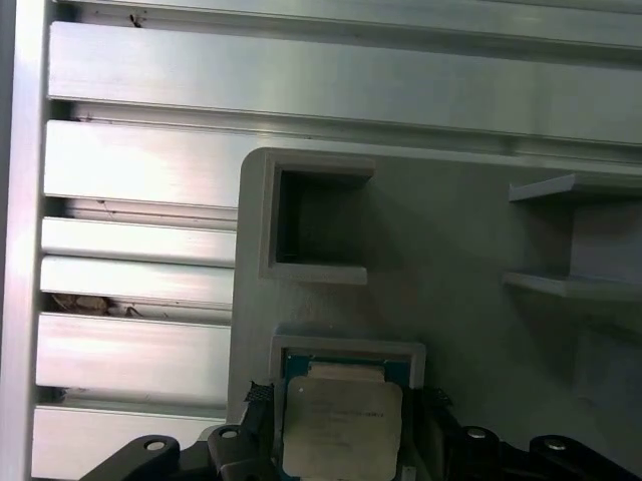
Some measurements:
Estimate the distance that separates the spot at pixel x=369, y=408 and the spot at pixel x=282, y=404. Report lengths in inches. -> 1.3 inches.
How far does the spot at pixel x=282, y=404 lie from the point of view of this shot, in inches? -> 5.8 inches.
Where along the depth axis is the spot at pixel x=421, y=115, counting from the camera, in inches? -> 6.4 inches.
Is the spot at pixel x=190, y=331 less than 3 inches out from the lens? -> No.
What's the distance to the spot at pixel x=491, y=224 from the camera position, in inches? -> 6.2 inches.
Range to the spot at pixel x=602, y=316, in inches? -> 6.3 inches.
